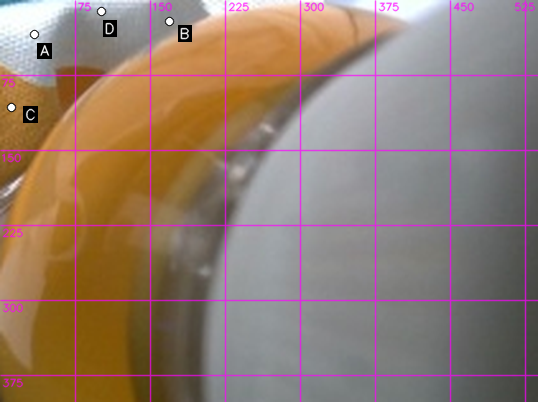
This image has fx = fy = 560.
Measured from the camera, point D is 10 cm away.
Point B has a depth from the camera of 11 cm.
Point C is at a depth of 10 cm.
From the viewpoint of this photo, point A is 10 cm away.
